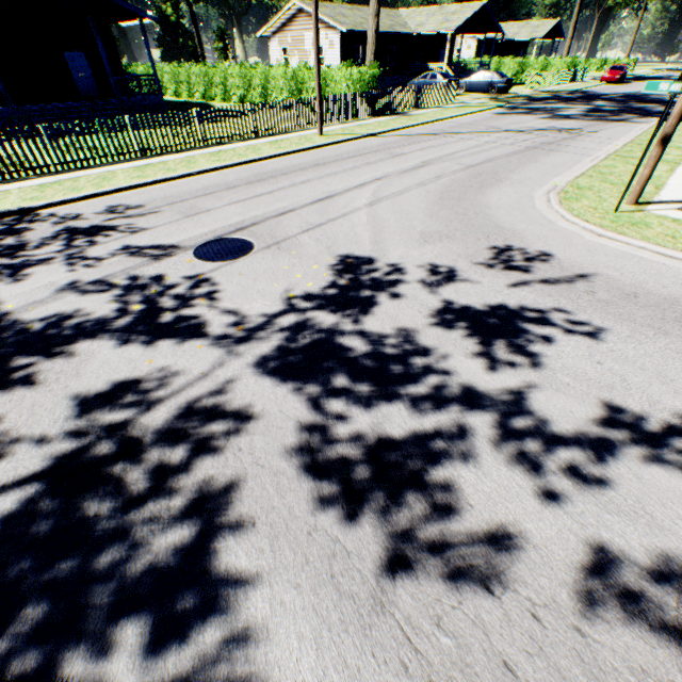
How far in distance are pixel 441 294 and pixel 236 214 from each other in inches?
210

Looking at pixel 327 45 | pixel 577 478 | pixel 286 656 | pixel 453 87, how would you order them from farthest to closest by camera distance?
pixel 327 45 → pixel 453 87 → pixel 577 478 → pixel 286 656

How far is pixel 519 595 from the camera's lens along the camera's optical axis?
7.56ft

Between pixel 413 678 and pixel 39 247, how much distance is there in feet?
28.6

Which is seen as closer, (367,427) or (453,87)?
(367,427)

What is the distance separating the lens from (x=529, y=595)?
230cm

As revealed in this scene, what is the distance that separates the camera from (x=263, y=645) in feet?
6.91

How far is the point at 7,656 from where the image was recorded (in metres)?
2.08

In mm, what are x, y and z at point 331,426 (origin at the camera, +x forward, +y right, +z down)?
(3342, -89, 841)

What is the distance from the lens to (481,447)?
3.16 m

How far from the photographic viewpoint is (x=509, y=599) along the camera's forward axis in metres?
2.29

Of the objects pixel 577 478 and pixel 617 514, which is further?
pixel 577 478

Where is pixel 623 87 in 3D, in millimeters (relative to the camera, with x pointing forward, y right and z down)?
(34281, 28443, -25443)

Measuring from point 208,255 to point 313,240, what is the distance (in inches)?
79.0

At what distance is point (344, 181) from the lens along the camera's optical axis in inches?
389

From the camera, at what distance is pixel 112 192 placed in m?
9.29

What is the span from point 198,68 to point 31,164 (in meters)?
24.4

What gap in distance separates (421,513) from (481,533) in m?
0.45

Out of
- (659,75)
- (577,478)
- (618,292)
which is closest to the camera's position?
(577,478)

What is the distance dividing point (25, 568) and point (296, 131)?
17823 millimetres

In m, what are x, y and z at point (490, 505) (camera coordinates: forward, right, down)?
(2.76, 1.21, 1.33)

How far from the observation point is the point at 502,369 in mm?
3928

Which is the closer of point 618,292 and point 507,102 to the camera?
point 618,292
